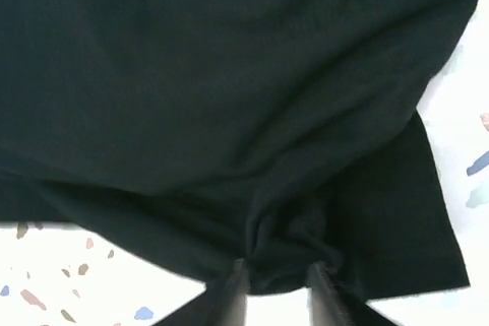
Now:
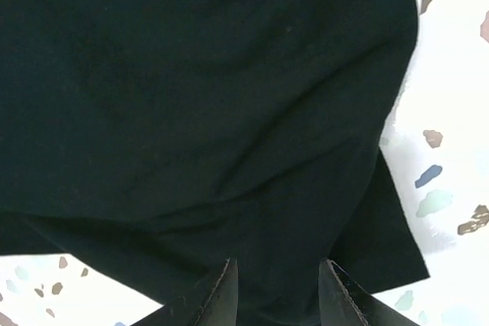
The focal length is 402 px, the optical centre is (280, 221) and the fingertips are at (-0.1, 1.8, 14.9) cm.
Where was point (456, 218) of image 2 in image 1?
out of view
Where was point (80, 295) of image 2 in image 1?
[106, 276]
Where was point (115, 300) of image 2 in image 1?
[139, 281]
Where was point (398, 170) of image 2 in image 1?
[447, 155]
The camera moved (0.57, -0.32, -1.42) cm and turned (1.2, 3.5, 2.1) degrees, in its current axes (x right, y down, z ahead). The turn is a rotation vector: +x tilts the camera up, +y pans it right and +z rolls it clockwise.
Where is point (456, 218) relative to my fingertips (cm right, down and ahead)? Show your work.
Same point in image 1: out of view, so can't triangulate
Depth by eye ≈ 21.2 cm
Right of the camera = (x - centre x) * depth / focal length = (456 - 280) * 21.2 / 402 = 9.3 cm
Down from the camera = (y - centre y) * depth / focal length = (218 - 221) * 21.2 / 402 = -0.2 cm
From the fingertips = (right, down, depth) - fingertips = (9.3, -0.2, 21.2) - (-0.1, 1.8, 14.9) = (9.4, -2.0, 6.3) cm
Between the fingers? no
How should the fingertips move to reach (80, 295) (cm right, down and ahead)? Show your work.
Same point in image 1: (106, 276)
Lens distortion: small
Corrected for the turn = (106, 276) rotated by (-1.2, -3.5, -2.1) degrees = (78, 293)
Shift in x = 78 - 80 = -2 px, too small to triangulate
Depth by eye ≈ 29.9 cm
Right of the camera = (x - centre x) * depth / focal length = (80 - 280) * 29.9 / 402 = -14.9 cm
Down from the camera = (y - centre y) * depth / focal length = (295 - 221) * 29.9 / 402 = 5.5 cm
From the fingertips = (right, down, depth) - fingertips = (-14.9, 5.5, 29.9) - (-0.1, 1.8, 14.9) = (-14.8, 3.7, 15.0) cm
Between the fingers? no
